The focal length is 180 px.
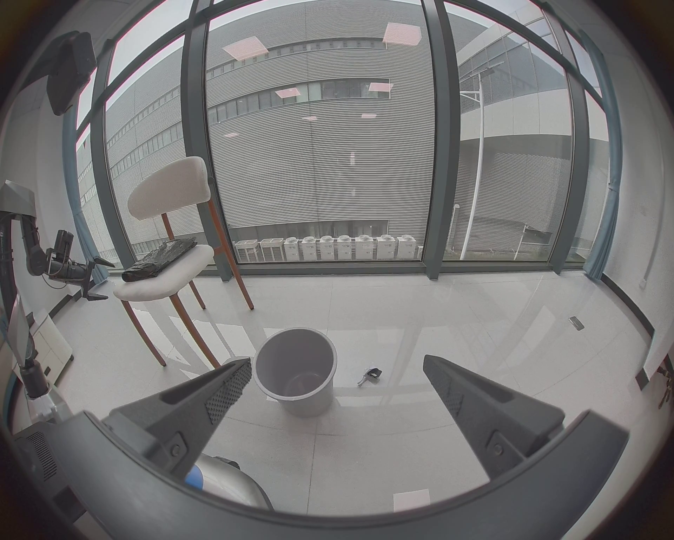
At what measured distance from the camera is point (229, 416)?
0.455 metres
